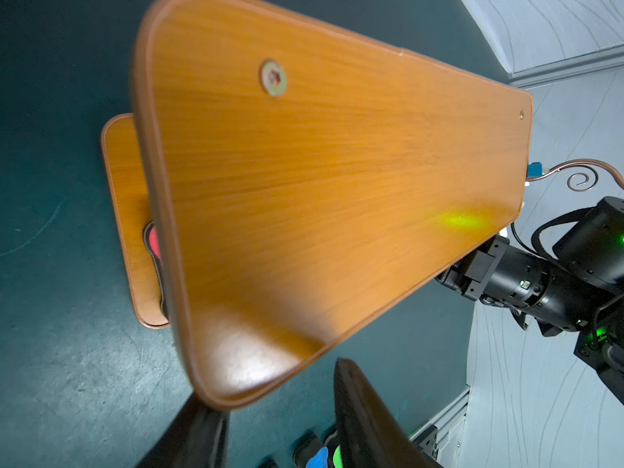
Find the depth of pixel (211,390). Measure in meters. 0.060
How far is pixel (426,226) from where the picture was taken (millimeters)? 128
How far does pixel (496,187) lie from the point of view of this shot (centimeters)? 19.2
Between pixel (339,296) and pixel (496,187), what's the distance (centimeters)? 16.3
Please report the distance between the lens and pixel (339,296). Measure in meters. 0.088
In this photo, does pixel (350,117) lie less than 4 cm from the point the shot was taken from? No
